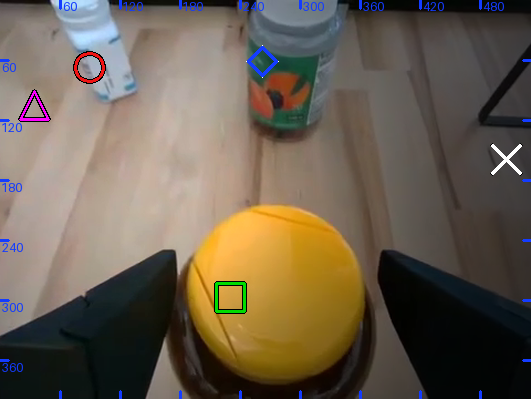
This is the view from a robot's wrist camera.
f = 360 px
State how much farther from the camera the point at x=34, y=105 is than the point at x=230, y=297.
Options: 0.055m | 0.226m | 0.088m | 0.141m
0.226m
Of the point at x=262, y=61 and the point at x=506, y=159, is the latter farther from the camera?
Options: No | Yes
Yes
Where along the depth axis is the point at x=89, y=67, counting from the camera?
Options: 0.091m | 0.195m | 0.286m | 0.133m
0.286m
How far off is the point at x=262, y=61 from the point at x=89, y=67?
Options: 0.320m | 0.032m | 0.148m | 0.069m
0.148m
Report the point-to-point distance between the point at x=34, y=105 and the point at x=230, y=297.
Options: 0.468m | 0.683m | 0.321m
0.321m
